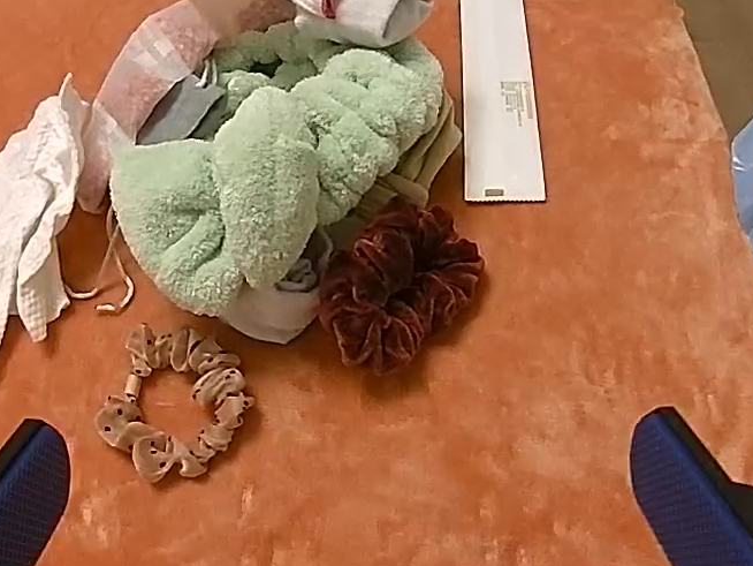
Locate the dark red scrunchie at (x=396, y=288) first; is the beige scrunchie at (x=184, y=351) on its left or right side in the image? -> left
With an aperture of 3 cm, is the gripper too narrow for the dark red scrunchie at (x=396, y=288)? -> Yes.
